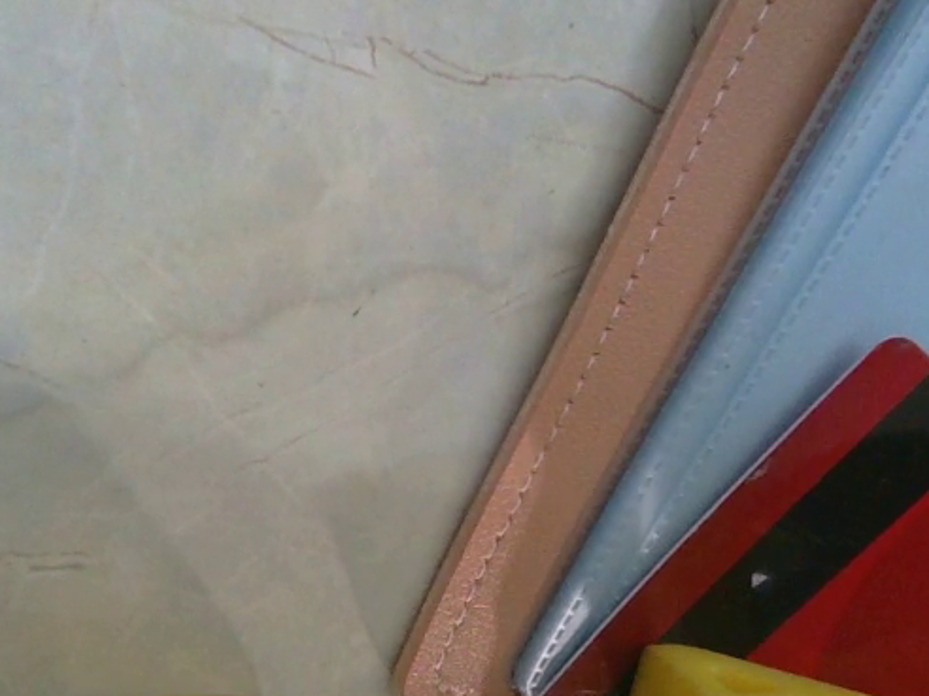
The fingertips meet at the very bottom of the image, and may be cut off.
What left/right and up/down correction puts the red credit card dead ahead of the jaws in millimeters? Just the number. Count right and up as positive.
+52, +16
